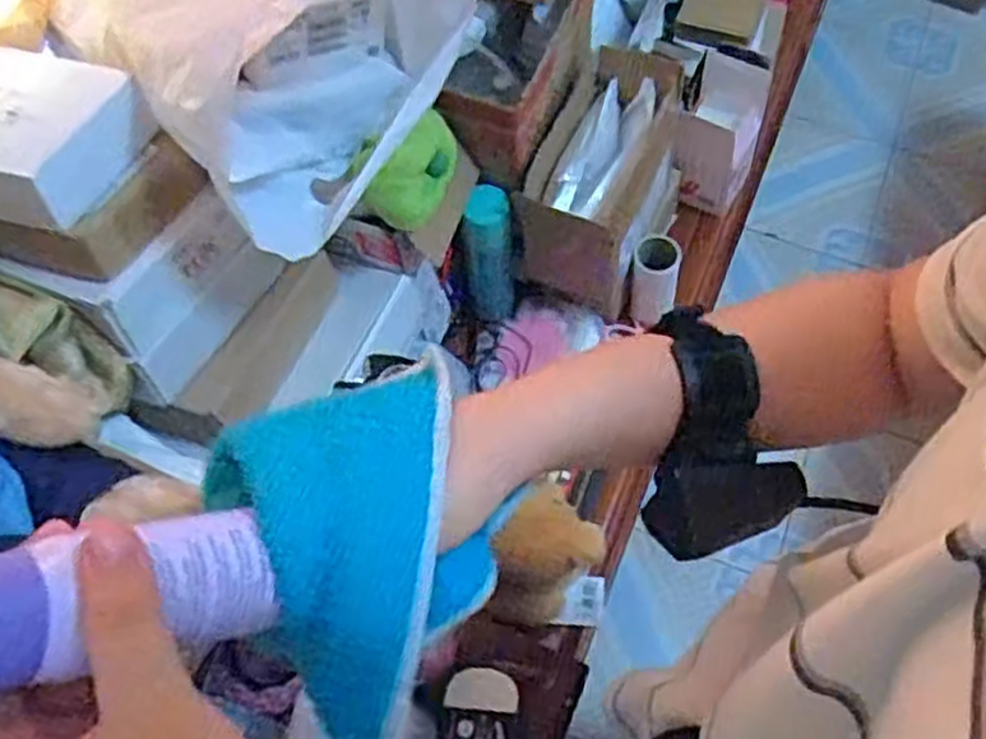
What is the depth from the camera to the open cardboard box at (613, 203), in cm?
87.3
